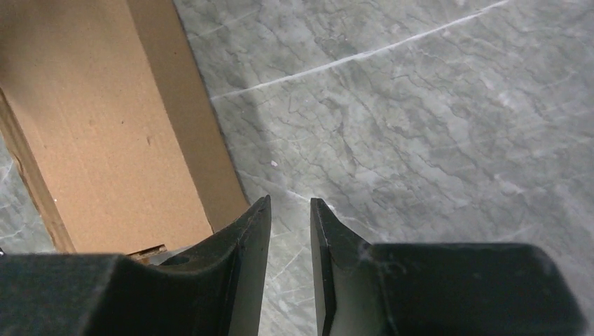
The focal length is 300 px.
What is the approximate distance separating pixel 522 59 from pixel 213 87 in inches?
6.85

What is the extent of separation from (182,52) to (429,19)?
139mm

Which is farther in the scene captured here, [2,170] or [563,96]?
[2,170]

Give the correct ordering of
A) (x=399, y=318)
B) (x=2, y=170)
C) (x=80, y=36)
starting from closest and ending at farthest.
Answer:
1. (x=399, y=318)
2. (x=80, y=36)
3. (x=2, y=170)

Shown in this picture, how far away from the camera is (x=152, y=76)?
144mm

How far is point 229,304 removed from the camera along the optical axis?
67 millimetres

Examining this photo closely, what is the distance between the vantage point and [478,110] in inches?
6.43

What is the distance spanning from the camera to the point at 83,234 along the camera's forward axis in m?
0.170

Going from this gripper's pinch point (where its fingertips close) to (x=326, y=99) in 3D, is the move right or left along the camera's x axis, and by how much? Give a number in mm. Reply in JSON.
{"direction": "right", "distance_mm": 20}

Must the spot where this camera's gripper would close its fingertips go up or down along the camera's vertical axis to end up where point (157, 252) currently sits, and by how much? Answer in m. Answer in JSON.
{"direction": "down", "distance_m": 0.028}

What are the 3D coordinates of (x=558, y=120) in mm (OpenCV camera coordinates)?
(133, -24, 156)

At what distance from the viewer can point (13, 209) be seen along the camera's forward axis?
25.0cm

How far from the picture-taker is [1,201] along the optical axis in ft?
0.824

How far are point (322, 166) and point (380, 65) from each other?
0.067 meters

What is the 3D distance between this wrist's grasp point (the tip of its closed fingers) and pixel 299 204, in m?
0.047

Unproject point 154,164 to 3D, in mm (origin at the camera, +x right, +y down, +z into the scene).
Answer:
(-75, -1, 153)

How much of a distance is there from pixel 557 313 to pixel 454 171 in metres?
0.156

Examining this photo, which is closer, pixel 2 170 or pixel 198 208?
pixel 198 208

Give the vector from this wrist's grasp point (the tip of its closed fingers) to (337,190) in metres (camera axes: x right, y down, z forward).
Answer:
(0.028, -0.004, 0.039)

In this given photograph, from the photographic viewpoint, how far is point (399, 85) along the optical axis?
0.169 metres

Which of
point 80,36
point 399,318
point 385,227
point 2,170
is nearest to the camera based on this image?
point 399,318

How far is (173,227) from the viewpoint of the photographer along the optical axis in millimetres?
156

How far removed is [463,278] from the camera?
3.1 cm

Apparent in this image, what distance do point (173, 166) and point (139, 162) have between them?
20mm

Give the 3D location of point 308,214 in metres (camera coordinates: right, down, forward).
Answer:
(0.004, 0.031, 0.195)

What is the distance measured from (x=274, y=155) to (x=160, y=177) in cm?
6.8

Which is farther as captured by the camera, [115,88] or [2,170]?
[2,170]
